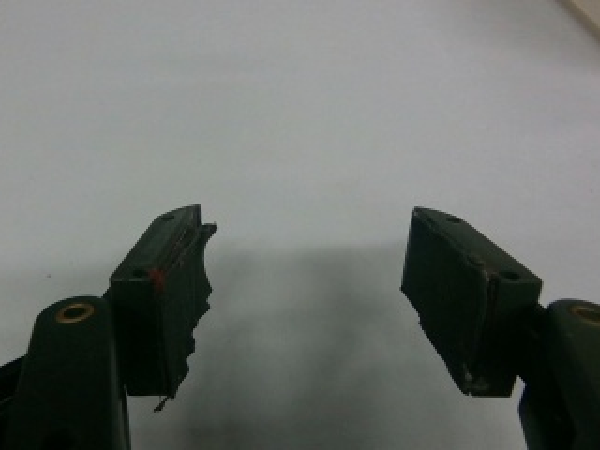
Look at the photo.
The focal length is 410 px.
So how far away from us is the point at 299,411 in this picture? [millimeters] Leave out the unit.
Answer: 107
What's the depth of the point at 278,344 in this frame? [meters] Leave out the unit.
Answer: 0.117
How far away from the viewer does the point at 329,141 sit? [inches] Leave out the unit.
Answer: 6.5
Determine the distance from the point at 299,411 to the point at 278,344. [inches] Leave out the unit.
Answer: 0.7
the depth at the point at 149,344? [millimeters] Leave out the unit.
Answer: 68
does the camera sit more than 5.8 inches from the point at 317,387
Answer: no
